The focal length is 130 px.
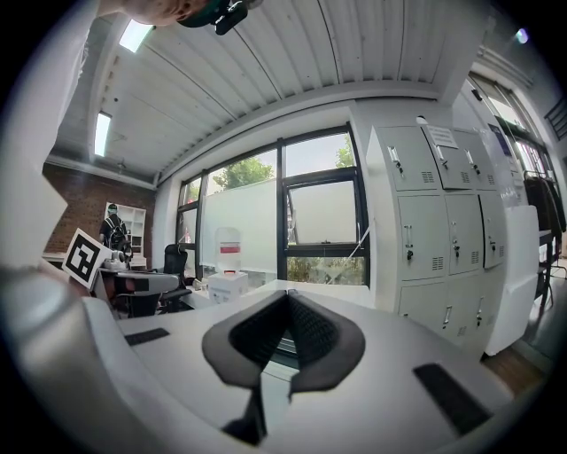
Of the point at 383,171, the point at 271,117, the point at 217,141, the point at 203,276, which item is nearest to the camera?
the point at 383,171

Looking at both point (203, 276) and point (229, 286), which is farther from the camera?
point (203, 276)

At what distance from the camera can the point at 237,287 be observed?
112.2 cm

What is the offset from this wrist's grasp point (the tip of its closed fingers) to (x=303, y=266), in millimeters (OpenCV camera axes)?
(191, 431, 1445)

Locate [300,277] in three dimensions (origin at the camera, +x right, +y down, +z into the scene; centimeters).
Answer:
(15.5, 63.2, 155.7)

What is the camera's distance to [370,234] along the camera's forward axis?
1.11m

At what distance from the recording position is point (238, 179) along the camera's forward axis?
200.5 centimetres

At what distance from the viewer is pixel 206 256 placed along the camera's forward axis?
6.923ft

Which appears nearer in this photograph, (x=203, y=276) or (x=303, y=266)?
(x=303, y=266)

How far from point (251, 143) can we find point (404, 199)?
1.98 m

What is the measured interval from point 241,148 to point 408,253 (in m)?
2.30

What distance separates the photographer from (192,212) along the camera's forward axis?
7.917ft

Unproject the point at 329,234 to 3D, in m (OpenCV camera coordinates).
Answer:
(0.491, 0.104, 1.559)

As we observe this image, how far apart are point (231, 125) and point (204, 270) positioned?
7.994ft

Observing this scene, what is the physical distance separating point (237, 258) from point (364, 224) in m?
1.26

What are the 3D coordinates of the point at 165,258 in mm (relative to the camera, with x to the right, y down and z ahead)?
(-1957, 522, 1668)

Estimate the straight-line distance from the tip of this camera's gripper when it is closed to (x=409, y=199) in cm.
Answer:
77.1

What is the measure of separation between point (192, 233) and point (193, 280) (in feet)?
3.08

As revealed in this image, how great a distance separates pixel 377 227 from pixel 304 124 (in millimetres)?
1480

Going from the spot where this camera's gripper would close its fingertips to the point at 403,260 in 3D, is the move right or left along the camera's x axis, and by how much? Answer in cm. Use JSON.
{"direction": "right", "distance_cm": 56.2}

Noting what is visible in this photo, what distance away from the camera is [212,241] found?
207.5cm

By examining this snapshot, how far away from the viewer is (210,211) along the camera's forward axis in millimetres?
2166

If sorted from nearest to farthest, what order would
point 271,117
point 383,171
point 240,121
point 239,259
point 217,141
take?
point 383,171 < point 239,259 < point 271,117 < point 240,121 < point 217,141

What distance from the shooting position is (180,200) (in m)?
2.59

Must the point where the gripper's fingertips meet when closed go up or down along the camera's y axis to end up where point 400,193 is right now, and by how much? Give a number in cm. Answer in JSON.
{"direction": "up", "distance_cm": 21.5}

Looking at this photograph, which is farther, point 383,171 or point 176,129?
point 176,129

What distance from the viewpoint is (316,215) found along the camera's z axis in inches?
62.76
